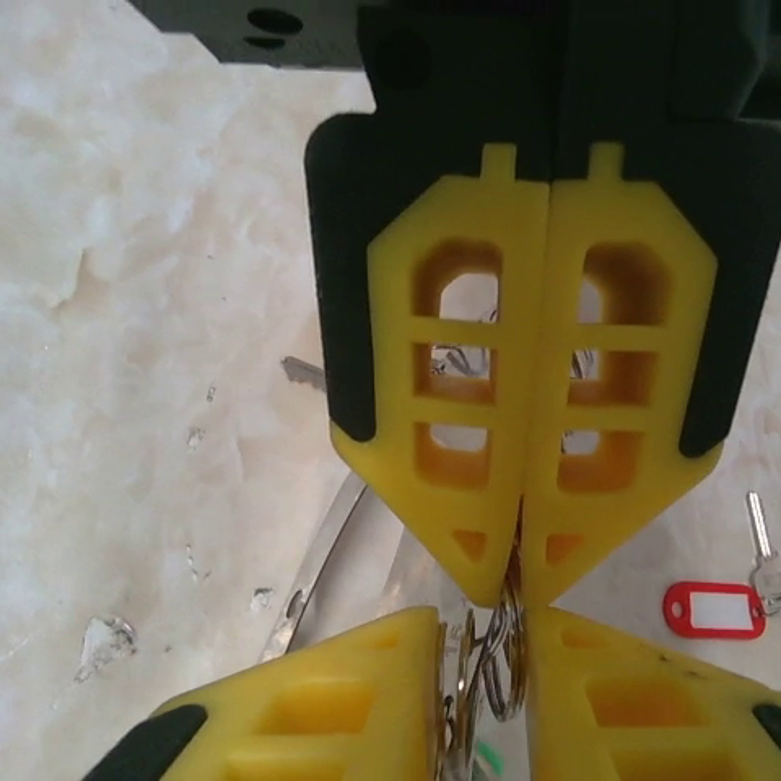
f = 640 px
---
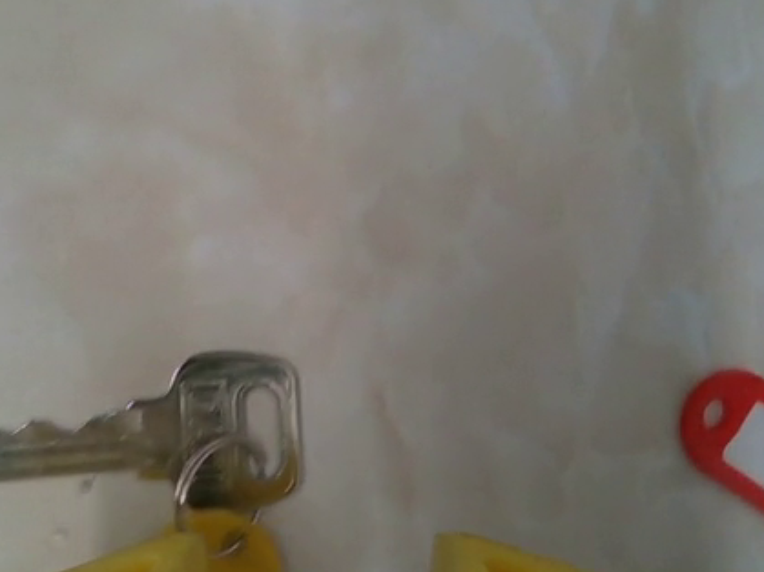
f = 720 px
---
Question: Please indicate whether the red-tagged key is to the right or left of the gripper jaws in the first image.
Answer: right

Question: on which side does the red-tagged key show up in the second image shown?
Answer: right

